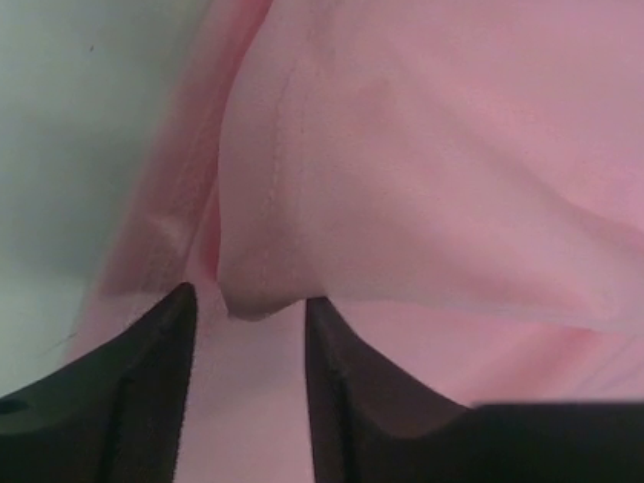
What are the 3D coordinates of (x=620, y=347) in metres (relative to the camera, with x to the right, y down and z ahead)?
(0.107, 0.038, 0.227)

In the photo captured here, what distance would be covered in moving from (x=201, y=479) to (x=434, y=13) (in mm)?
147

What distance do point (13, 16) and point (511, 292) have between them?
6.02 inches

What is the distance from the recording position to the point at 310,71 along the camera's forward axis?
0.450 feet

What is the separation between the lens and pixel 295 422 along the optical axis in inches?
7.31

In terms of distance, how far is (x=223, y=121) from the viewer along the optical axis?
13.5 cm

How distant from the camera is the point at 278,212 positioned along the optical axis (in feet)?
0.489

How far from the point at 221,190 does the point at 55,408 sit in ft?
0.256

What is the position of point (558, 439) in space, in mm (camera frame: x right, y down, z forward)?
(13, 11, 34)

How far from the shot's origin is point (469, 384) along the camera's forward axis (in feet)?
0.676

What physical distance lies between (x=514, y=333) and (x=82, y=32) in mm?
158

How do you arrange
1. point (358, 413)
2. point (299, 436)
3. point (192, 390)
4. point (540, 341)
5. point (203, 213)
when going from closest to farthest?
point (358, 413)
point (203, 213)
point (192, 390)
point (299, 436)
point (540, 341)

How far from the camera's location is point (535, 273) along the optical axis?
0.188 m

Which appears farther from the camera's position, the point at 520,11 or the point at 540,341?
the point at 540,341

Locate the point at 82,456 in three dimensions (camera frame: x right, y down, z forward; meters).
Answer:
(-0.024, 0.021, 0.057)

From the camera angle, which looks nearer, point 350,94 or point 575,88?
point 350,94

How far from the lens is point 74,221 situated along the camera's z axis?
134mm

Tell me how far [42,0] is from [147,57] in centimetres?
2.3

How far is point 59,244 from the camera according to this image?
135mm

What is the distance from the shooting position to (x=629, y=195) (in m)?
0.195

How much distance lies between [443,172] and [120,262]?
87 mm

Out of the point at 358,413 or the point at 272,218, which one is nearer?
the point at 358,413

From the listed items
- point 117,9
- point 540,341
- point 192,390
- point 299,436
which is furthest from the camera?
point 540,341
